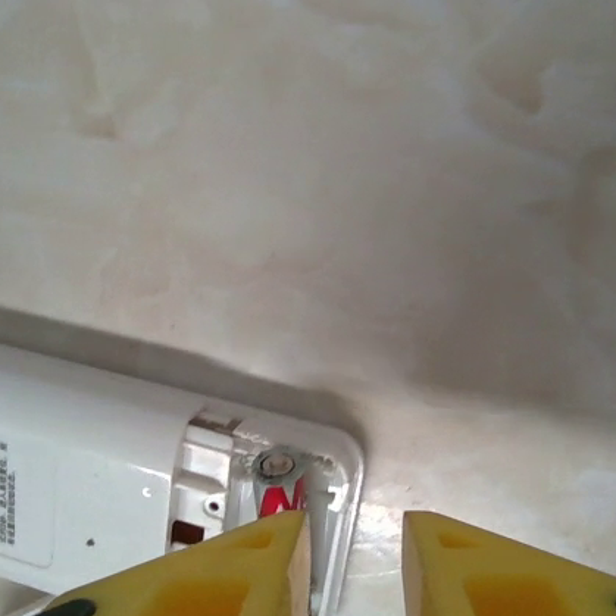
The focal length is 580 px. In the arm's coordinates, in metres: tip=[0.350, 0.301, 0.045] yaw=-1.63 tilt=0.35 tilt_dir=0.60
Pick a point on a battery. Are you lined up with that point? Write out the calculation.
Battery: at (280, 468)
Going straight down, the gripper lands at: (389, 458)
Offset right in the image ≈ -0.020 m
Offset up in the image ≈ 0.002 m
Image right, in the arm's axes = (cos(yaw), sin(yaw)) = (cos(-1.63), sin(-1.63)) = (-0.059, -0.998)
Image up, in the arm's axes = (-sin(yaw), cos(yaw)) = (0.998, -0.059)
Move = offset right × image right + offset up × image up = -0.020 × (-0.059, -0.998) + 0.002 × (0.998, -0.059) = (0.003, 0.020) m
Goal = tip + move = (0.350, 0.301) + (0.003, 0.020) = (0.353, 0.321) m
Distance to move = √(0.003² + 0.020²) = 0.02022 m
Lined up (within 0.02 m)? 0.02022 ≥ 0.02, so no
